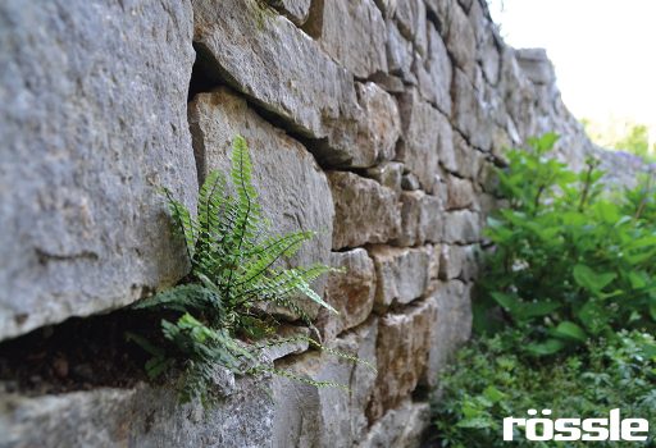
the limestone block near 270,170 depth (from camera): 826 mm
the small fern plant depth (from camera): 695 mm
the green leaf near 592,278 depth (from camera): 1572 mm
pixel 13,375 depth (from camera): 551 mm
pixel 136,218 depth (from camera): 617 mm
